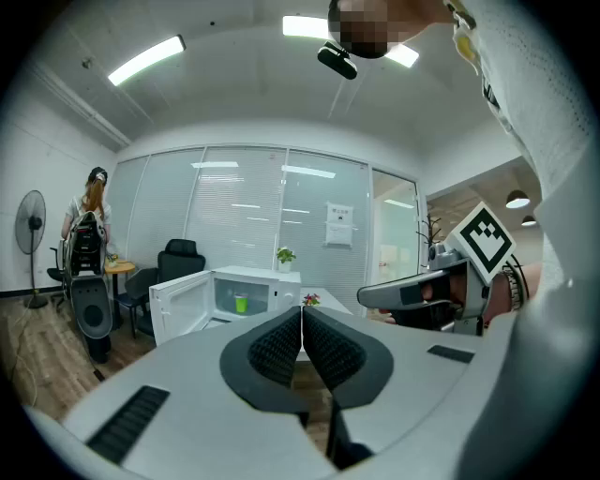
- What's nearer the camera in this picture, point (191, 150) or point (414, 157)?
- point (191, 150)
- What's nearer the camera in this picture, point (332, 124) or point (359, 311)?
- point (359, 311)
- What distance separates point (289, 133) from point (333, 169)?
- around 93cm
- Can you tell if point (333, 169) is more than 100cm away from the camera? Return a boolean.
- true
